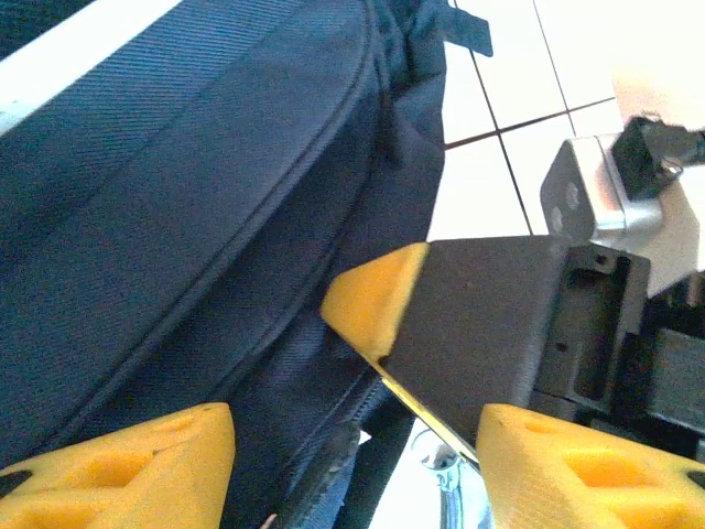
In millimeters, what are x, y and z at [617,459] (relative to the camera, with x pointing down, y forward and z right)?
(31, 70, 44)

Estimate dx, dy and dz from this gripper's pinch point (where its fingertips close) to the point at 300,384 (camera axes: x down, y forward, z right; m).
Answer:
(0.002, 0.041, -0.017)

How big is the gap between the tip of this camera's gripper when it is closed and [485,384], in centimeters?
3.0

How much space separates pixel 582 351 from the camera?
0.100m

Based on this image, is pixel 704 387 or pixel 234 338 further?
pixel 234 338

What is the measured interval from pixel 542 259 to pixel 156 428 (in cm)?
9.0

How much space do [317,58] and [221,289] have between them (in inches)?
3.12

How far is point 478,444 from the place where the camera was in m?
0.096

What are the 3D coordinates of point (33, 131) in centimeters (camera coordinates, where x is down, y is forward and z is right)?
(-3.0, 9.5, -7.0)

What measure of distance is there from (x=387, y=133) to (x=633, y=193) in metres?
0.085

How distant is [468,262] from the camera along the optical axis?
11.1cm

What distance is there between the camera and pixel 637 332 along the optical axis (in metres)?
0.099

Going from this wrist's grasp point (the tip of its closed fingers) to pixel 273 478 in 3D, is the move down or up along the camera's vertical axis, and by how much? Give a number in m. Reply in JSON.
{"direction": "down", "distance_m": 0.027}

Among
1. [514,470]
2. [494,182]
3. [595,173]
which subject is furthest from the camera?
[494,182]

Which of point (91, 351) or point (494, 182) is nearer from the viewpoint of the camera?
point (91, 351)

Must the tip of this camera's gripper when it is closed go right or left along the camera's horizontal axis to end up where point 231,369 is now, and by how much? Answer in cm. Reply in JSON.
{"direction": "left", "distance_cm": 3.4}

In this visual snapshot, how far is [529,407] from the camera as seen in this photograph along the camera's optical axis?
0.095 metres

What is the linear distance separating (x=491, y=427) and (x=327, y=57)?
0.119m

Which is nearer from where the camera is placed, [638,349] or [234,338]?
[638,349]

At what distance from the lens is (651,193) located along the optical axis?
5.28 inches

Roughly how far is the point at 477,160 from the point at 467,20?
0.306 feet

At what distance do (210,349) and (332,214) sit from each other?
0.189ft

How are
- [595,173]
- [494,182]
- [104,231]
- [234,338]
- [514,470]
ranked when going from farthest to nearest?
[494,182] → [595,173] → [234,338] → [104,231] → [514,470]

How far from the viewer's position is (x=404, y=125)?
17.1 cm

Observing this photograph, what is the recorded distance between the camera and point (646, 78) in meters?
0.411

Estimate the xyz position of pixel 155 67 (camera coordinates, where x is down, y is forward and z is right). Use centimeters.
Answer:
(-5.0, 10.9, -4.9)

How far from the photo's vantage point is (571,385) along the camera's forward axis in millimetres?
96
